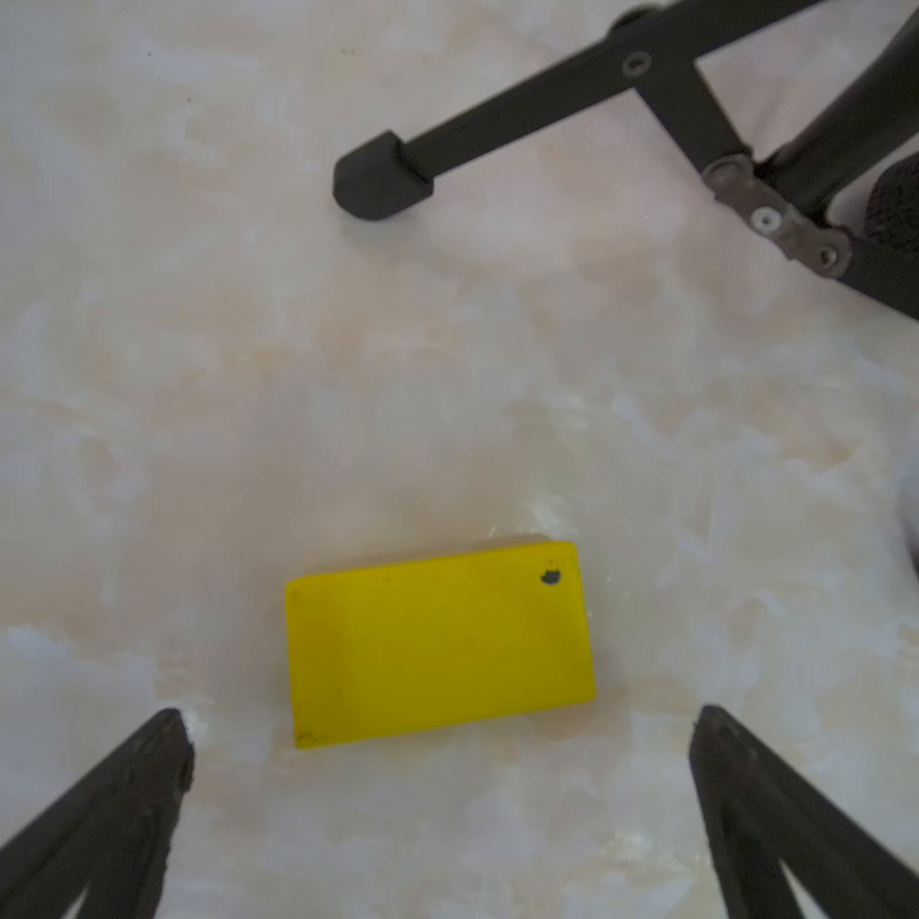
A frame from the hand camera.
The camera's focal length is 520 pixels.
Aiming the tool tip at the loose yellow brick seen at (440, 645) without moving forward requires 1 mm to the left and 9 mm up.
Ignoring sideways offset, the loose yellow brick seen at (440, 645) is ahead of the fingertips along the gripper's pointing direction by 13 mm.
